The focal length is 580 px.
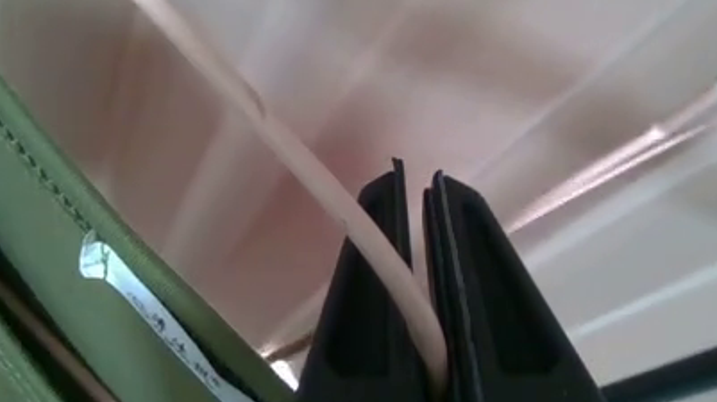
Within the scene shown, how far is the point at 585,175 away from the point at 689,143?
4.26 inches

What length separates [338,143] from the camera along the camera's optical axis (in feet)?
2.09

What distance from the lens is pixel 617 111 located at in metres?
0.57

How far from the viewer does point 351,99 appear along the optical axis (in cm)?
58.3

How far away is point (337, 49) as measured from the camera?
0.53 meters

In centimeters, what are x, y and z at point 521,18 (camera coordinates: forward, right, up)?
(49.1, 13.8, 15.4)

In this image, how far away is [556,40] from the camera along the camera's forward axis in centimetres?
50.5

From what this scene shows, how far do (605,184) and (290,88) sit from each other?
0.37 metres

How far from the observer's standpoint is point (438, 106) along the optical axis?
1.905ft

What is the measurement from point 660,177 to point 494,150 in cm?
18.9

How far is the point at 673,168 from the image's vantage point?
61.9cm

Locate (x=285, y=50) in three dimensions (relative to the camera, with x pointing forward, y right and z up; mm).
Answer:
(543, -67, 138)

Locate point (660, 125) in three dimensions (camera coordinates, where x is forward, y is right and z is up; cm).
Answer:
(57.5, 30.5, 7.6)

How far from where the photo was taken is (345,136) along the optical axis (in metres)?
0.63

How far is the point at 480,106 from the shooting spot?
576mm

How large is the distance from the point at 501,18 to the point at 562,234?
32.7 cm
